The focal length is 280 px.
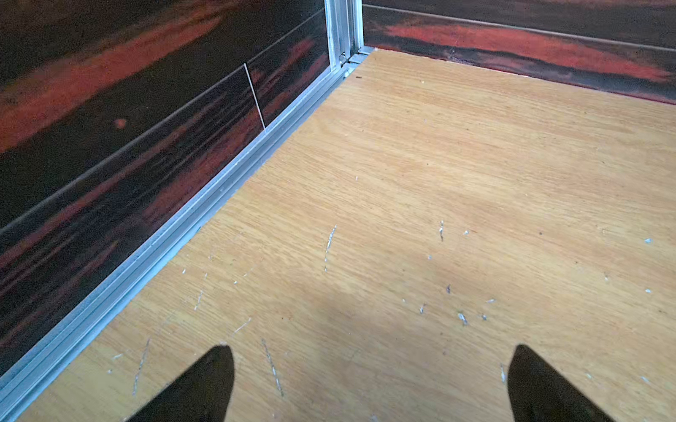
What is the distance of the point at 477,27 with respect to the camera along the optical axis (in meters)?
0.342

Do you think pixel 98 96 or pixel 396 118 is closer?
pixel 98 96

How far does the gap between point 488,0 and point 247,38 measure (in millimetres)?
284

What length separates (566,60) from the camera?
1.038ft

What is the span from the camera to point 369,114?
0.315 metres

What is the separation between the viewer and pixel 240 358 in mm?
177

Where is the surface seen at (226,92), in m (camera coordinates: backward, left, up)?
(-0.287, 0.108, 0.111)

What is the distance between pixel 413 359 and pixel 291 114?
0.289m

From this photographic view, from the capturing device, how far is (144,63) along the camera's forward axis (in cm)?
22.0

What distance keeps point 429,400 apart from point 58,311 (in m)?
0.262

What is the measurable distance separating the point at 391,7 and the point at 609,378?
0.430m

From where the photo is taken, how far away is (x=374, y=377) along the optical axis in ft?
0.531

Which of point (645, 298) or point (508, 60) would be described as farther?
point (508, 60)

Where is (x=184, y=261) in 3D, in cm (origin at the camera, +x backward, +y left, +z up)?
(-22.9, 11.5, -3.5)

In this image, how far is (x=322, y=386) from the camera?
0.162 meters

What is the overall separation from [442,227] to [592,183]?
140 millimetres

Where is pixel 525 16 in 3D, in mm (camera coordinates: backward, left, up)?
(-310, -224, 217)

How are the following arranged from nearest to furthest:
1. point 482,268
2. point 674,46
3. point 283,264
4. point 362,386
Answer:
1. point 362,386
2. point 482,268
3. point 283,264
4. point 674,46

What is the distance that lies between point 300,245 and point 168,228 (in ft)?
0.448

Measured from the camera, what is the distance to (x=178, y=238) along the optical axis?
0.856 feet

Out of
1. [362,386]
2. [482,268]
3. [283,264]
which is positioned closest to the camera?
[362,386]

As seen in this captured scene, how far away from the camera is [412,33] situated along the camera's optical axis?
1.274 feet

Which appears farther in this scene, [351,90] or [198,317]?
[351,90]
